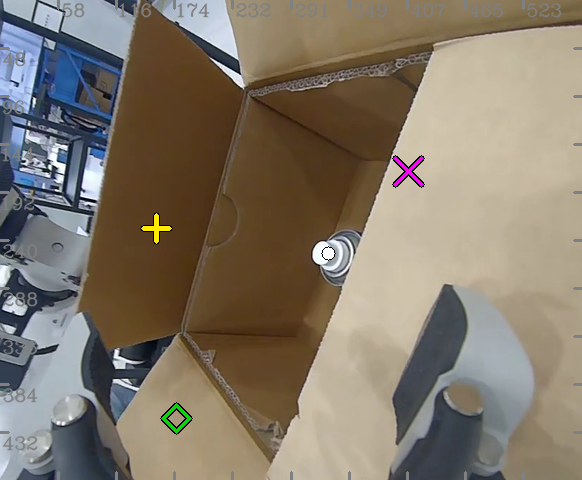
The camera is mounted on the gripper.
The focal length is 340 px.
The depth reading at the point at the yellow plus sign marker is 0.280 metres.
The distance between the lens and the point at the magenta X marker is 0.159 metres.
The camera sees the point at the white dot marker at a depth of 0.238 metres.
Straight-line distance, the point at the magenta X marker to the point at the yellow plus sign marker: 0.207 metres.
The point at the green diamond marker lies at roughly 0.251 metres from the camera.
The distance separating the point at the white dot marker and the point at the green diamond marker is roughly 0.177 metres.
